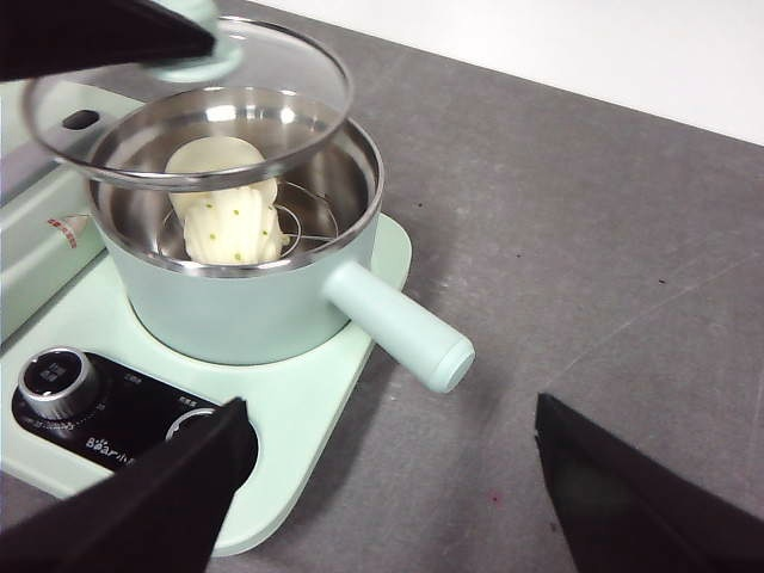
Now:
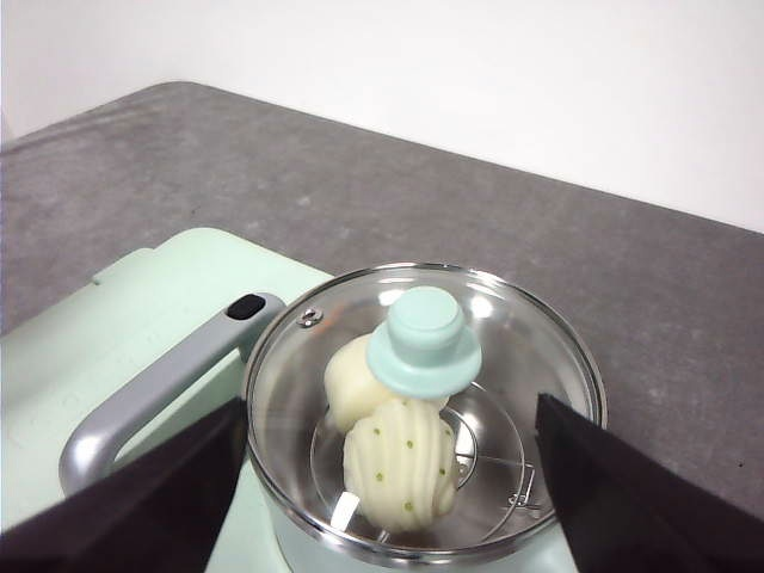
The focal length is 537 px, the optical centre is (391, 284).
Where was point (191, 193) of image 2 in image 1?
hidden
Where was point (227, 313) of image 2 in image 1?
[63, 125]
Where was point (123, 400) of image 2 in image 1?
out of view
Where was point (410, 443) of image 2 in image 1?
[236, 211]
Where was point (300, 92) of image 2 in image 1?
out of view
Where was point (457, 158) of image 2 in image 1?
[301, 20]
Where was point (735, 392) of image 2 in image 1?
[522, 207]
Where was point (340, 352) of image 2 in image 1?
[175, 155]
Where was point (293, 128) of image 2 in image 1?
out of view
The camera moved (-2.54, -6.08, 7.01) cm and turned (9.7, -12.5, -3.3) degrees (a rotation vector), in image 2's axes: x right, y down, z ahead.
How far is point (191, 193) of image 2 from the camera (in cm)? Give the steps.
Same point in image 1: hidden, so can't triangulate
Depth: about 63.4 cm
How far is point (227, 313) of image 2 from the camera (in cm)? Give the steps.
Same point in image 1: (63, 125)
Lens distortion: small
Without the rotation = (63, 125) rotated by (-9.7, 12.5, 3.3) degrees = (221, 218)
Parallax in y = 218 - 313 = -95 px
Pixels from centre = 218 - 284 = -66 px
Depth = (focal length * move down - pixels from centre * move ahead) / parallax = (537 * (-6.08) - (-66) * 7.01) / (-95) = (-3264.96 - (-462.66)) / (-95) = -2802.3 / (-95) = 29.5 cm
